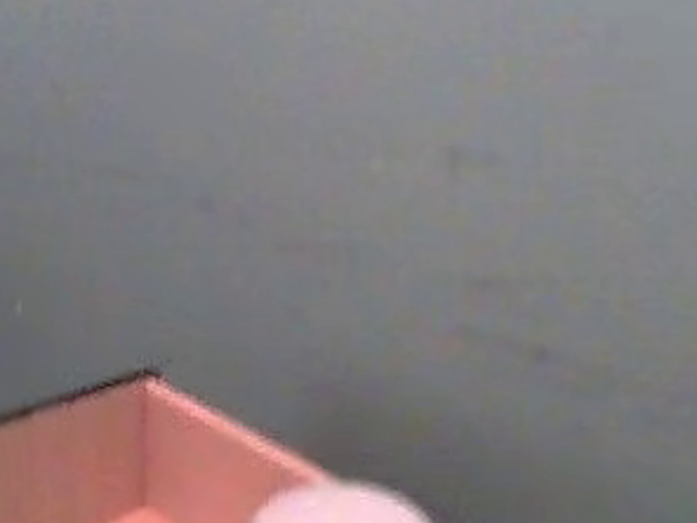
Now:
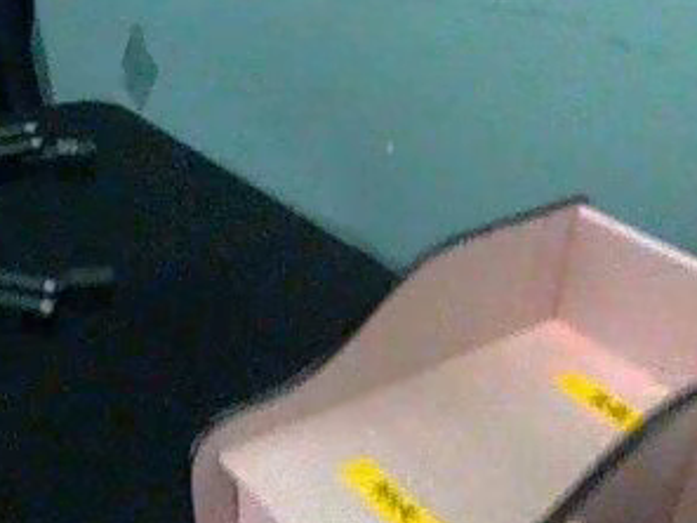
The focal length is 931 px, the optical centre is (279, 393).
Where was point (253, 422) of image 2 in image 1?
out of view
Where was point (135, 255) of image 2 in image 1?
out of view
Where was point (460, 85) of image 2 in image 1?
[71, 249]
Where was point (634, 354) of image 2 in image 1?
out of view
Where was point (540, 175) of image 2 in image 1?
[155, 343]
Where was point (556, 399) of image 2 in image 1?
out of view
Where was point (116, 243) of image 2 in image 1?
out of view
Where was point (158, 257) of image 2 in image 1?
out of view
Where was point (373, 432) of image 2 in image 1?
out of view
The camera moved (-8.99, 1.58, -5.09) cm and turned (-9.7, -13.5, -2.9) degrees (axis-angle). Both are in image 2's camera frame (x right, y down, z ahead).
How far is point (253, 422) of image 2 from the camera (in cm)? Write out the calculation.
In image 1: out of view, so can't triangulate
Estimated depth ≈ 34.1 cm
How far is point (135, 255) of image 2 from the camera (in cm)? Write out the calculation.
In image 1: out of view, so can't triangulate
Estimated depth ≈ 63.8 cm
